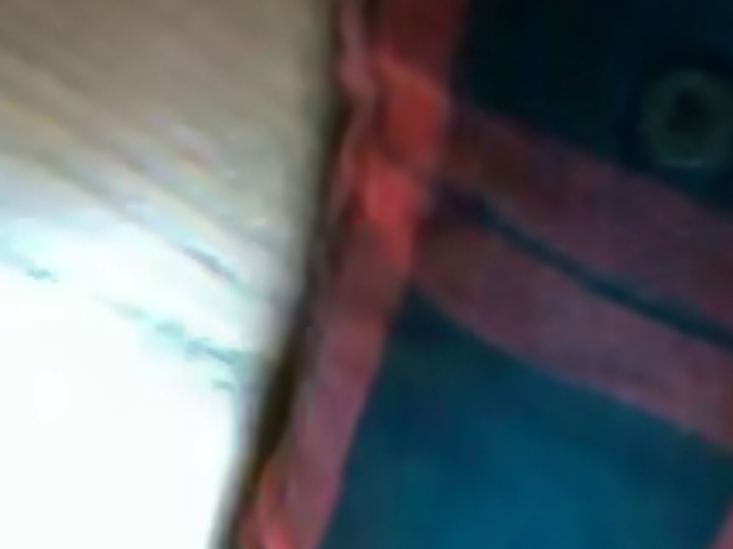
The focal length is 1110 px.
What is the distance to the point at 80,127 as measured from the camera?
193 millimetres

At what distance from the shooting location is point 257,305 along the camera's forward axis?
20.8cm

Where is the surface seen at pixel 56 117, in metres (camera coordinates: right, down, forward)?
(-0.052, -0.027, 0.192)

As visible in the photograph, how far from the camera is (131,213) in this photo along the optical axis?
19.9 centimetres

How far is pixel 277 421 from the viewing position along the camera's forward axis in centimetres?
21.4

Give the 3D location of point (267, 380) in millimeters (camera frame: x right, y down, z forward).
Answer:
(-18, 19, 212)

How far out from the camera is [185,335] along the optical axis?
8.13 inches

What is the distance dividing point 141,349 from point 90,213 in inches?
1.04

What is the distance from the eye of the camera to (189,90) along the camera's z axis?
195 millimetres

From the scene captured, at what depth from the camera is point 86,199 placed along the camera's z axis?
19.7cm

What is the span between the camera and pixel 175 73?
0.194m

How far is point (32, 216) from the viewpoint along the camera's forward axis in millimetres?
196

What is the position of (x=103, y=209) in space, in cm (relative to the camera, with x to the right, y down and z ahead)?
(-4.5, -1.2, 19.8)
